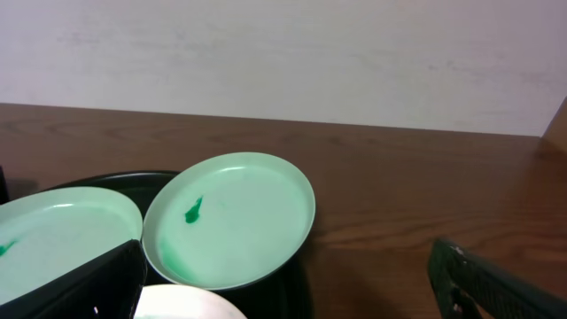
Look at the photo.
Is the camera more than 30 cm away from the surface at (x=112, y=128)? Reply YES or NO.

YES.

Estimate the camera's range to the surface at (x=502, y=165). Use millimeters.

Roughly 475 mm.

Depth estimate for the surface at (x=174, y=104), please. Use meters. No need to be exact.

Roughly 0.59 m.

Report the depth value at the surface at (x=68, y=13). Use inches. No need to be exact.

Roughly 20 in.

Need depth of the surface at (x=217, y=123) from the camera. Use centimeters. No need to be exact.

Roughly 57 cm.

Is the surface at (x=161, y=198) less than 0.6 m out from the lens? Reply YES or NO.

YES.

